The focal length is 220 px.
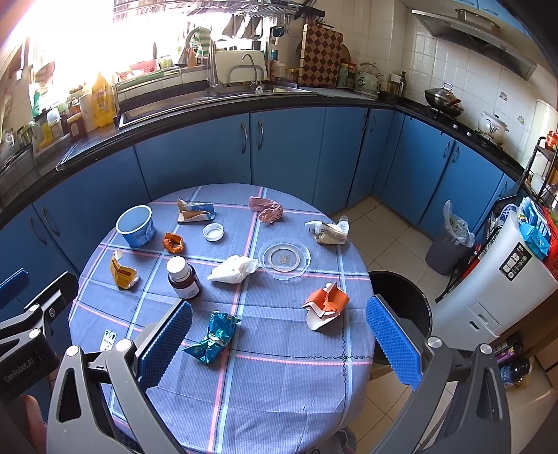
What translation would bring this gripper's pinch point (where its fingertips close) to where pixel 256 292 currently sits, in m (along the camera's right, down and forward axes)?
(-0.036, 0.050, 0.200)

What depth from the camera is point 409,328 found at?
0.074 metres

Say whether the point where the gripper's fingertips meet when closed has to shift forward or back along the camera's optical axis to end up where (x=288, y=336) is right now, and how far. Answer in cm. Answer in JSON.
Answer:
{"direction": "forward", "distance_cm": 15.0}

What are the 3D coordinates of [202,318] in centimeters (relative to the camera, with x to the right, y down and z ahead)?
(-11.3, 12.1, 29.1)

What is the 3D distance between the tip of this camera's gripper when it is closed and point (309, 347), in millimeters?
186

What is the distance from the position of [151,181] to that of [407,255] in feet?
4.602

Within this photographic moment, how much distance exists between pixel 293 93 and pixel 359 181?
2.682 ft

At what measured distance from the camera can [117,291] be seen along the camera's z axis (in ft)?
0.988

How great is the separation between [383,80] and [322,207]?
1197 mm

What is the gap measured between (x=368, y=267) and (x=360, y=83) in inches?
51.22

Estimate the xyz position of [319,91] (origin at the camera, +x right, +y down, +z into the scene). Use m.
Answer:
(0.205, -0.728, 0.881)

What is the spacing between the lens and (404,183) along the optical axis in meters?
1.291

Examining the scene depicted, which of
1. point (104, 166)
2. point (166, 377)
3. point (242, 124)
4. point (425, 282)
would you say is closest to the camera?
point (166, 377)

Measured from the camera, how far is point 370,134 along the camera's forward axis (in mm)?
1077

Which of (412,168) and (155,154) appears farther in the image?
(412,168)

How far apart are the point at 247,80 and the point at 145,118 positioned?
2.231 ft

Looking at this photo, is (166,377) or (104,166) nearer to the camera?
(166,377)

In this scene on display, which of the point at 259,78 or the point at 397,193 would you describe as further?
the point at 397,193

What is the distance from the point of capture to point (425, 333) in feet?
1.108

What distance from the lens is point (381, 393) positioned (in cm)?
65.1

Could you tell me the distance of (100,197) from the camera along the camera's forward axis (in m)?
0.445

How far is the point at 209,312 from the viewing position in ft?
0.978

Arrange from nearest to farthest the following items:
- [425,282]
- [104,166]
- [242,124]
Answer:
1. [104,166]
2. [242,124]
3. [425,282]

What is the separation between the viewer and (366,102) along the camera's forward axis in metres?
0.896

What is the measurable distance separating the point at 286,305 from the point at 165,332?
253 millimetres

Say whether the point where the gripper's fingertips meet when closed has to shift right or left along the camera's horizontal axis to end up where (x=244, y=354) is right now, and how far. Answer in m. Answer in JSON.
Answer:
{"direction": "left", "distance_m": 0.047}

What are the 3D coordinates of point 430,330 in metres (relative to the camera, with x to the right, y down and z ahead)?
(0.318, 0.194, 0.334)
